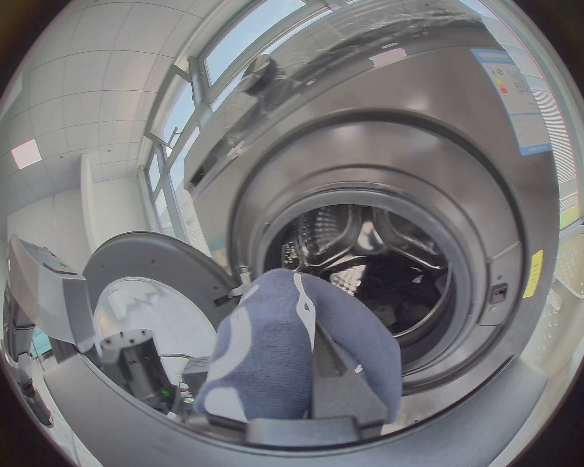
Find the depth of the spot at pixel (275, 109). Answer in millimetres. Answer: 156mm
Find the depth of the spot at pixel (243, 202). Answer in millimetres. Answer: 240mm
Find the depth of the spot at pixel (389, 153). Answer in millimetres. Answer: 121mm
Find the depth of the spot at pixel (306, 265). Answer in millimetres. Answer: 571mm
Find the depth of the spot at pixel (282, 254). Answer in millimetres. Answer: 291mm
